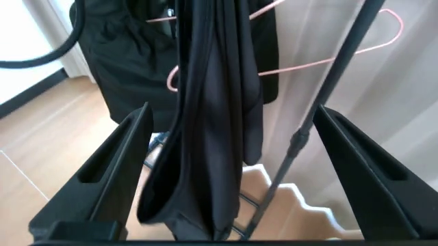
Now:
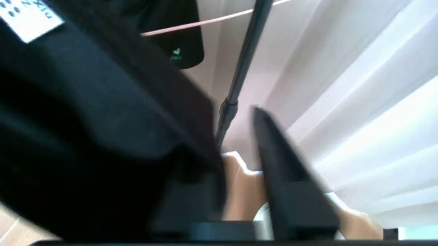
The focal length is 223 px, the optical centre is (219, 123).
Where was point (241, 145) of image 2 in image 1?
[301, 178]
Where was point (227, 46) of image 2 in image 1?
[299, 83]
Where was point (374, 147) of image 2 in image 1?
out of view
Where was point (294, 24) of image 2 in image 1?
[368, 68]
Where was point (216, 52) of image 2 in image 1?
[287, 88]
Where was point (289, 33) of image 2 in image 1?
[362, 75]
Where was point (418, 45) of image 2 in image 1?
out of view
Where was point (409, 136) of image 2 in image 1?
out of view
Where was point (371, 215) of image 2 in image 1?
out of view
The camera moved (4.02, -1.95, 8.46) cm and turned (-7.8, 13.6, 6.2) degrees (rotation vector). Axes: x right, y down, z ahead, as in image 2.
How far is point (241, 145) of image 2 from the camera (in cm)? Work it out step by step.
Same point in image 1: (301, 178)
Lens distortion: small
Corrected for the turn = (301, 178) rotated by (7.8, -13.6, -6.2) degrees = (247, 139)
Shift in x = 247 - 241 = 6 px, too small to triangulate
Estimated depth ≈ 120.4 cm
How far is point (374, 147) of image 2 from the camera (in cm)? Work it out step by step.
Same point in image 1: out of view, so can't triangulate
Estimated depth ≈ 73.9 cm
